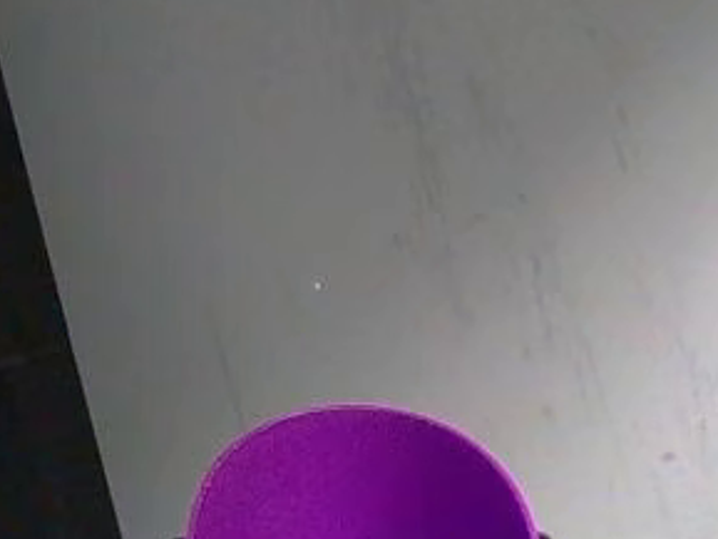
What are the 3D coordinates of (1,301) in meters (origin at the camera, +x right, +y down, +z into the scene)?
(-0.155, 0.014, 0.416)

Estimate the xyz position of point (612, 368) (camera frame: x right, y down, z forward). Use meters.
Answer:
(0.176, 0.068, 0.702)

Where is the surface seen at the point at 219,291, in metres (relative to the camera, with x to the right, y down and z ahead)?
(-0.110, 0.017, 0.763)

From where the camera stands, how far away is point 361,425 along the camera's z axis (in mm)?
162

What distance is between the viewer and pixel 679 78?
0.68m

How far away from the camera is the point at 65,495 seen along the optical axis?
1.394 feet

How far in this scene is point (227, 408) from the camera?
76.8 cm

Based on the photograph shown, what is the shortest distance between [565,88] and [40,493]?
1.512 feet

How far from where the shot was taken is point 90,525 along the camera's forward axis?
0.44 meters

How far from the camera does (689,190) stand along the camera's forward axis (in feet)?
2.25

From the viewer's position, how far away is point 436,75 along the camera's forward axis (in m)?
0.72

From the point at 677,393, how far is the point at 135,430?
1.350ft

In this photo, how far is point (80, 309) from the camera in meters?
0.79

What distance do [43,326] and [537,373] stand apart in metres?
0.39

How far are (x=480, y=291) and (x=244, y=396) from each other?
0.656 feet

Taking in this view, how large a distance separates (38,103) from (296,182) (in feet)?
0.77

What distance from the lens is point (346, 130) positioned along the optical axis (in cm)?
73.4

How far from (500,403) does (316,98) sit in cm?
26.3
